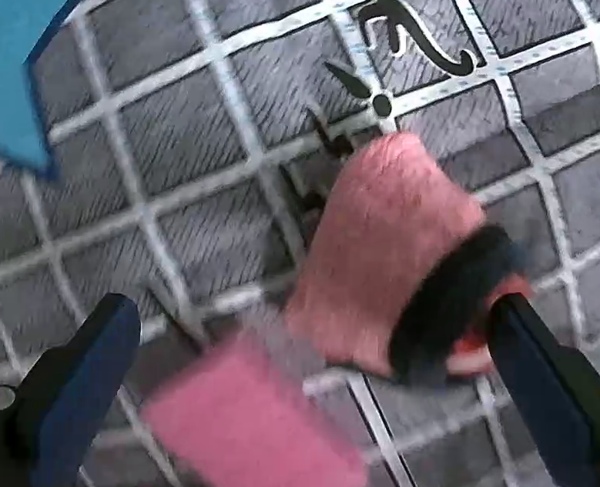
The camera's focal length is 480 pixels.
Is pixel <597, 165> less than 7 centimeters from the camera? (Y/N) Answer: N
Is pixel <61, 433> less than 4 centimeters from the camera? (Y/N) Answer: N
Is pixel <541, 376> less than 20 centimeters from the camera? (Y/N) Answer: Y
